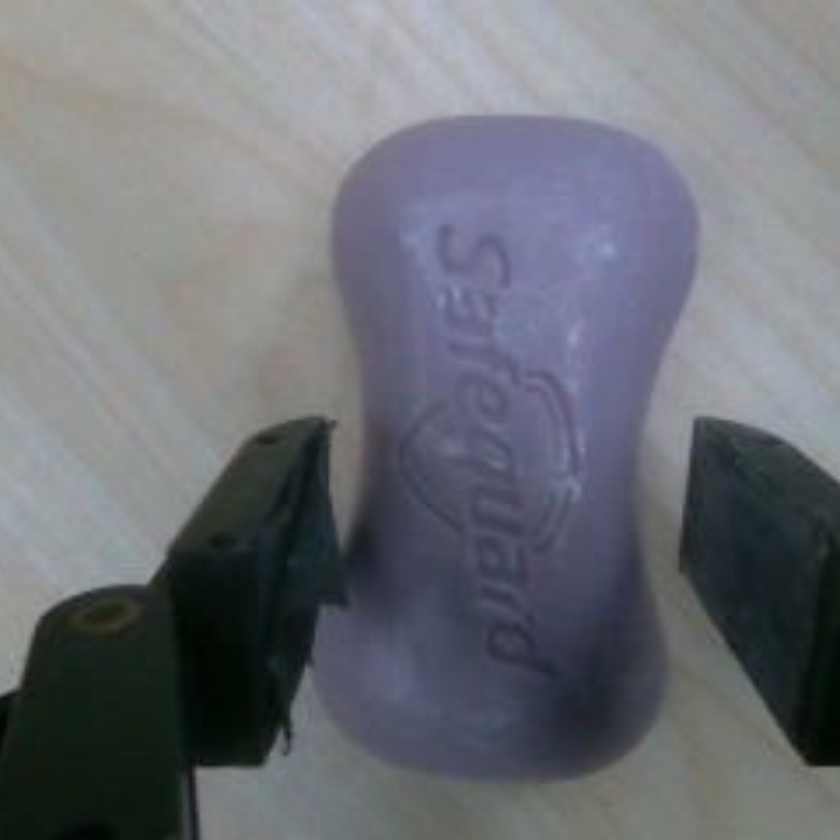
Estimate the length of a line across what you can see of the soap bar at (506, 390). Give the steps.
Actual span: about 8.8 cm
Opposite edges: (488, 779), (520, 115)
Apparent span = sqrt((520 - 488)^2 + (779 - 115)^2) = 665 px
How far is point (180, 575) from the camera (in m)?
0.068
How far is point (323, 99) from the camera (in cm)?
13.1
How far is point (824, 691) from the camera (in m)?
0.072
